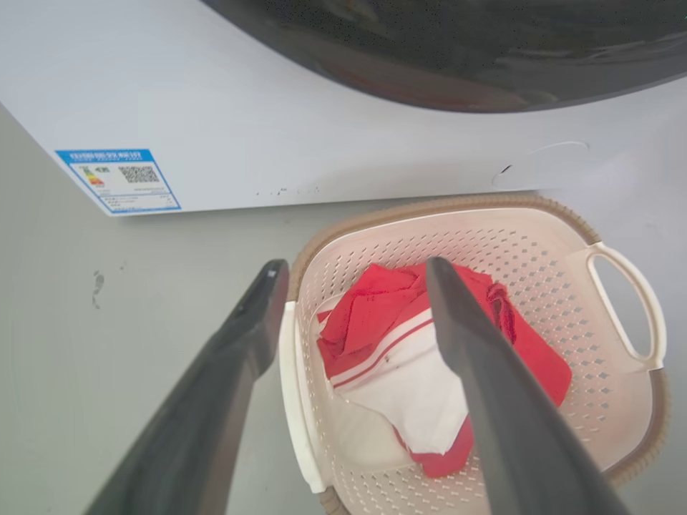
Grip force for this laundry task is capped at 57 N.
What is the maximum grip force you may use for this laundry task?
The maximum grip force is 57 N.
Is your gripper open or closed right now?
It's open.
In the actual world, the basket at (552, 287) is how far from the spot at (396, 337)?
around 7.0 inches
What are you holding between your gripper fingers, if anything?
I don't appear to be holding anything between my fingers.
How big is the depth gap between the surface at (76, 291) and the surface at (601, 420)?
around 3.6 inches
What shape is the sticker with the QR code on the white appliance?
The sticker is rectangular.
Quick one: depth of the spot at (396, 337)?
around 13.8 inches
